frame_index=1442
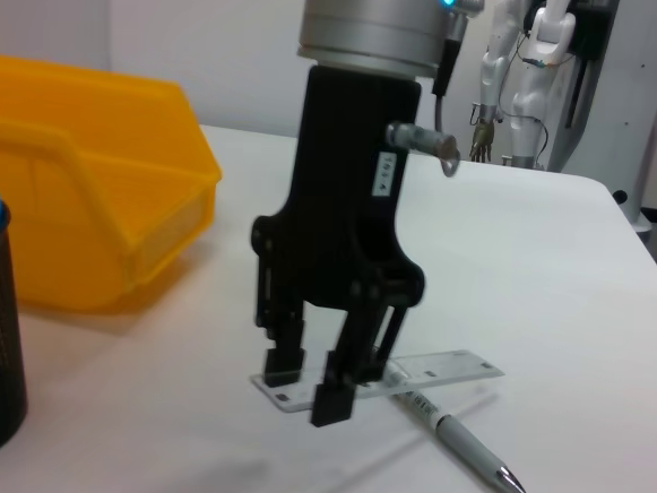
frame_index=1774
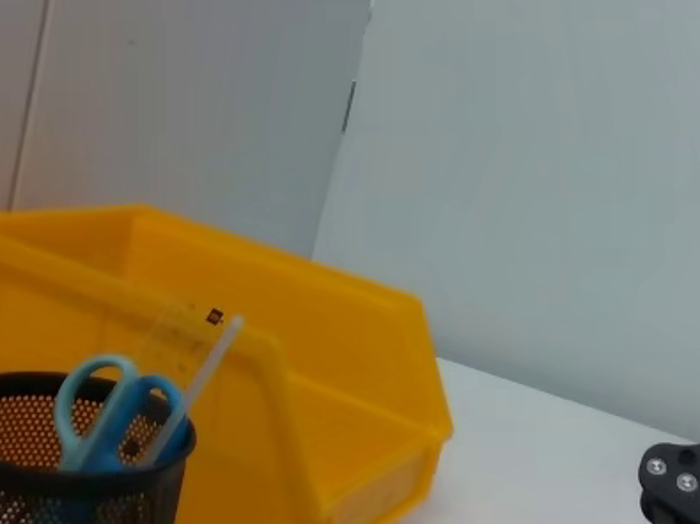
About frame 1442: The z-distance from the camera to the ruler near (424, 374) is 0.37 m.
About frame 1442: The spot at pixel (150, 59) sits 0.84 m from the camera.
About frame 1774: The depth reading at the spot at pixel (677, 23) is 0.82 m.
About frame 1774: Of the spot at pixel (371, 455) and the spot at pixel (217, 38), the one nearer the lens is the spot at pixel (371, 455).
